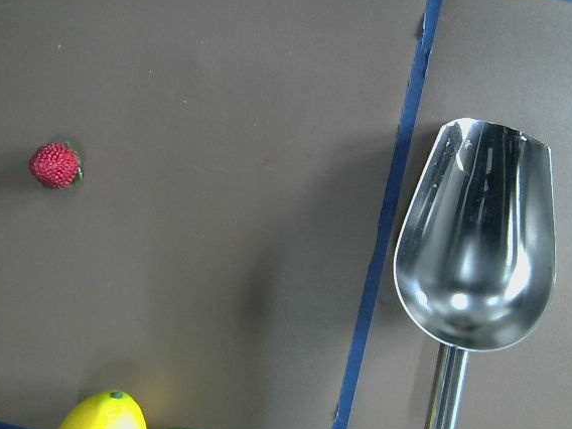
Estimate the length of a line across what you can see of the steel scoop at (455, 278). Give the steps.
Actual size ~ 10.0 cm
Edges: (394, 278), (554, 278)
Apparent size = 554 - 394 = 160 px
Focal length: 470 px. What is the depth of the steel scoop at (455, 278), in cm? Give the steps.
Depth = focal length * actual size / apparent size = 470 * 10.0 / 160 = 29.4 cm
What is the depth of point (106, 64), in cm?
33.8
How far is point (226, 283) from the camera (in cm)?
34.2
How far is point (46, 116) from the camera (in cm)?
34.5
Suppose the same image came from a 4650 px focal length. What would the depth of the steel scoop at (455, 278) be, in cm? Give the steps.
Depth = focal length * actual size / apparent size = 4650 * 10.0 / 160 = 290.6 cm
